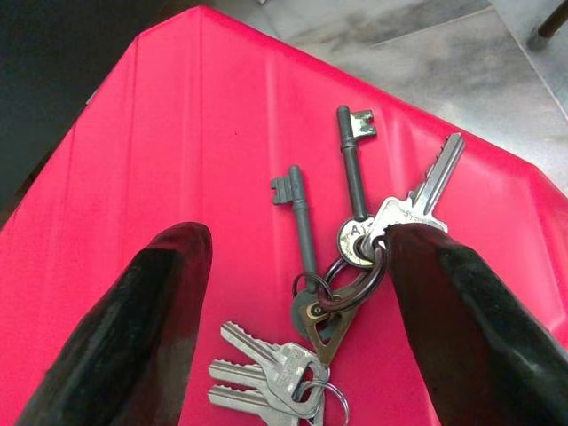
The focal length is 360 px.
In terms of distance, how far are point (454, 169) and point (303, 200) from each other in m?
0.056

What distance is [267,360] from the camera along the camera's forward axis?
128 mm

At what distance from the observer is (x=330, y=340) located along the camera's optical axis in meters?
0.119

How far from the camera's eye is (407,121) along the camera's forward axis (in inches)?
5.44

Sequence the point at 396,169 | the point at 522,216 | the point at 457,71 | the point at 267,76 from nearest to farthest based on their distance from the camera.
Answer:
the point at 522,216 < the point at 396,169 < the point at 267,76 < the point at 457,71

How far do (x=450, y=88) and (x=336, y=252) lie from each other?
53.1 cm

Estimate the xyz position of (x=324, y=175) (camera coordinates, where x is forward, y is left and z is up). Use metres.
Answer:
(0.144, -0.016, 0.014)

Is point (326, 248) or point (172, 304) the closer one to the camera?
point (172, 304)

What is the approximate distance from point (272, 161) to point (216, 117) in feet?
0.139

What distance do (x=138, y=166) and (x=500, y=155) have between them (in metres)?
0.167

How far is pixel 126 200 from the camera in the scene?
188 millimetres

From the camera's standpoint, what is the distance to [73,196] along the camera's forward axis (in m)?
0.206

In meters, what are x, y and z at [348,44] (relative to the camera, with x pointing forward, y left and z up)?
(0.657, -0.118, 0.305)

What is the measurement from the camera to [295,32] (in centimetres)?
71.6

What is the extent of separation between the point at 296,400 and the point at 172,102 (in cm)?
15.6

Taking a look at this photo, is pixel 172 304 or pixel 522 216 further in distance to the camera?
pixel 522 216

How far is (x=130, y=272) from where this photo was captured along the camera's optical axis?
2.66 inches

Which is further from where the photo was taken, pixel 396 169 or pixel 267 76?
pixel 267 76

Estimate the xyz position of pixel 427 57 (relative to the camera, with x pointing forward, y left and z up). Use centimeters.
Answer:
(58.5, -23.6, 25.1)

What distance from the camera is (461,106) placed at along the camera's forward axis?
545 mm

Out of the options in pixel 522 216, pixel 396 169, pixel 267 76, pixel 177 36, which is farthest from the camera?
pixel 177 36

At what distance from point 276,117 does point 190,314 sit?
4.28 inches

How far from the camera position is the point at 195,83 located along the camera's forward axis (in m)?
0.190
